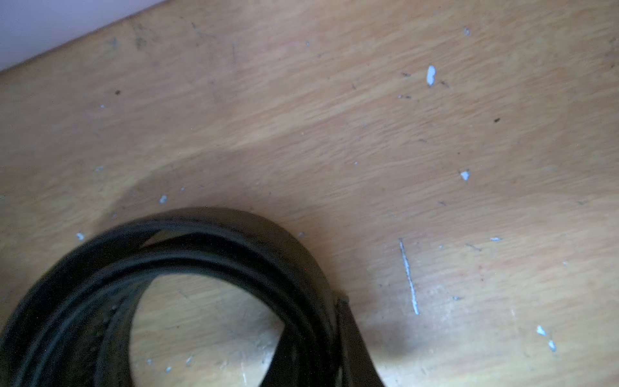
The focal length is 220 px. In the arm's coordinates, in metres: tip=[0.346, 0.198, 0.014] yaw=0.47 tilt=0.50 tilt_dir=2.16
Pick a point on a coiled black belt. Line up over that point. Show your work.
Coiled black belt: at (67, 329)
Where the gripper would land: (311, 316)
Gap right in the image ≈ -0.093 m
Gap up in the image ≈ 0.000 m
Image right, in the arm's axes = (cos(yaw), sin(yaw)) = (cos(0.47), sin(0.47)) = (0.892, 0.453)
Image up, in the arm's axes = (-sin(yaw), cos(yaw)) = (-0.453, 0.892)
Move = gap right * image right + gap up * image up = -0.093 * (0.892, 0.453) + 0.000 * (-0.453, 0.892) = (-0.083, -0.042) m
Goal = tip + move = (0.346, 0.198) + (-0.083, -0.042) = (0.263, 0.156) m
Distance to move = sqrt((-0.083)^2 + (-0.042)^2) = 0.093 m
Lined up to begin with (within 0.02 m)? 0.093 >= 0.02, so no
